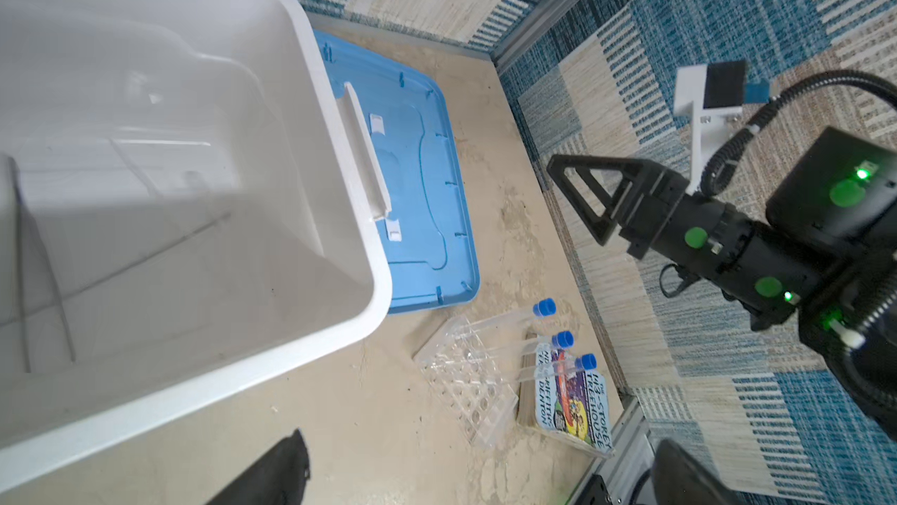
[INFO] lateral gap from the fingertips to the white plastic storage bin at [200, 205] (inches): left 9.7
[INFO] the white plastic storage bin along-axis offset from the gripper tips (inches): 9.7
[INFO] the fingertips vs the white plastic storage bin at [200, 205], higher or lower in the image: lower
